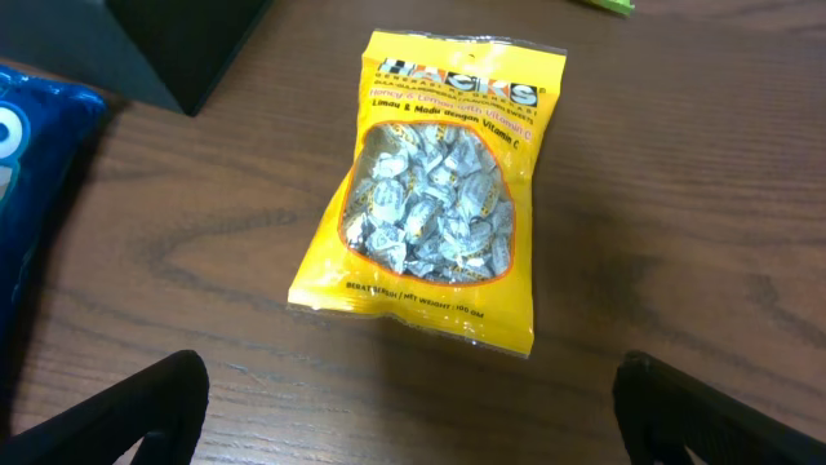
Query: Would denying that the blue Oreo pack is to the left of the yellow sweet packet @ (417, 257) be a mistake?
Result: Yes
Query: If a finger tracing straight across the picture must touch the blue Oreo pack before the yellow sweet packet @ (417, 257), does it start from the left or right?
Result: Left
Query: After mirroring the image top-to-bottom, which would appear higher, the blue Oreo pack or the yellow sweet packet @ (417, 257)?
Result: The yellow sweet packet
